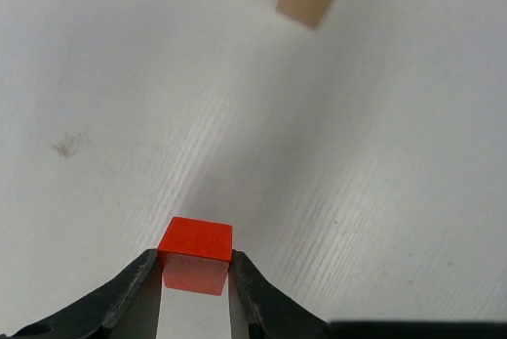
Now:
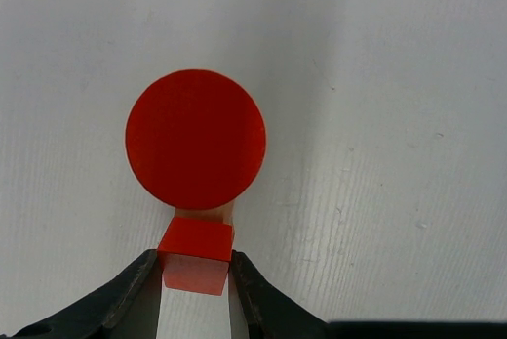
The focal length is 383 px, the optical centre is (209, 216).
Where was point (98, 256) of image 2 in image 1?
[182, 5]
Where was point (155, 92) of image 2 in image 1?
moved
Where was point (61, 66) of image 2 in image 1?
out of view
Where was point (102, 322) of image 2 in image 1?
on the gripper
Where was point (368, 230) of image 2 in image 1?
[474, 39]
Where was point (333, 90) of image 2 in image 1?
out of view
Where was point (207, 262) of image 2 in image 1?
moved
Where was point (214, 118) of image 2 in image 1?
moved
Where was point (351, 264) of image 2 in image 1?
[446, 75]
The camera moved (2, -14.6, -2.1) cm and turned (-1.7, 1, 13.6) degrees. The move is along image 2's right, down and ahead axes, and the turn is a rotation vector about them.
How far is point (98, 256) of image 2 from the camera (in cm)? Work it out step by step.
Same point in image 1: (182, 5)
Lens distortion: small
Without the rotation = (182, 5) rotated by (1.7, -1, -13.6) degrees = (124, 3)
Parallax in y = 3 - 256 = -253 px
Pixels from centre = 3 - 216 = -213 px
Depth = (focal length * move down - pixels from centre * move ahead) / parallax = (383 * (-14.6) - (-213) * (-2.1)) / (-253) = (-5591.8 - 447.3) / (-253) = -6039.1 / (-253) = 23.9 cm
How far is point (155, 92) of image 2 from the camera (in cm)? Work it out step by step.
Same point in image 1: it moved, so can't triangulate
Estimated depth ≈ 7.2 cm
